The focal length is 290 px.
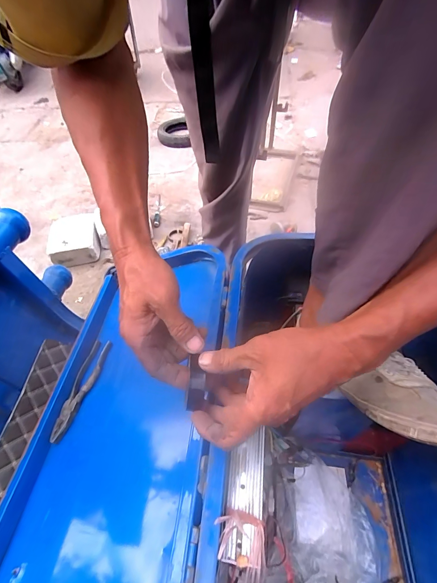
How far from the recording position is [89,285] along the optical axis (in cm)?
115.9

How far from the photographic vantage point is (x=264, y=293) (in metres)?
0.646

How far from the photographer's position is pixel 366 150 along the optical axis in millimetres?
245

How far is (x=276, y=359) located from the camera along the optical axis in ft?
0.802

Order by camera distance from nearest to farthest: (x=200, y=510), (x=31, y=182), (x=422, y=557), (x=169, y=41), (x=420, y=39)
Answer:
(x=420, y=39), (x=200, y=510), (x=422, y=557), (x=169, y=41), (x=31, y=182)

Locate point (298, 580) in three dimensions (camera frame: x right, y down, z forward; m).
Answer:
(0.118, 0.433, 0.399)

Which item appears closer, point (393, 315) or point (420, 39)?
point (420, 39)

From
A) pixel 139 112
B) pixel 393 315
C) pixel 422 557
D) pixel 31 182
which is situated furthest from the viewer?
pixel 31 182

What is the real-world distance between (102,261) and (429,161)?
1.178m

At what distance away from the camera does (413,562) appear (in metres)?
0.416

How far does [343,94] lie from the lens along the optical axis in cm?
23.7

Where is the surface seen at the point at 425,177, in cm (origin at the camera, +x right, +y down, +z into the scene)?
(14.7, -7.9, 22.9)

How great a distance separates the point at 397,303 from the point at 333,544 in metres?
0.456

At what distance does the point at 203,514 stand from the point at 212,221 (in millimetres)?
651

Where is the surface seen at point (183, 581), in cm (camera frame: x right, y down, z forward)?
(-3.3, 27.8, 24.7)

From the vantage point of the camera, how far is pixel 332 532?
1.500ft

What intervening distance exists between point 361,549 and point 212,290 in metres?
0.488

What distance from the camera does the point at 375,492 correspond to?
1.673ft

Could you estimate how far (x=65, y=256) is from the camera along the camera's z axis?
117.5 cm

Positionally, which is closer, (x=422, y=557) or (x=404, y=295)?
(x=404, y=295)

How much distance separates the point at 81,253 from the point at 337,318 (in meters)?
1.150

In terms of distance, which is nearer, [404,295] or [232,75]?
[404,295]

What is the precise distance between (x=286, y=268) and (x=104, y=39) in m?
0.477
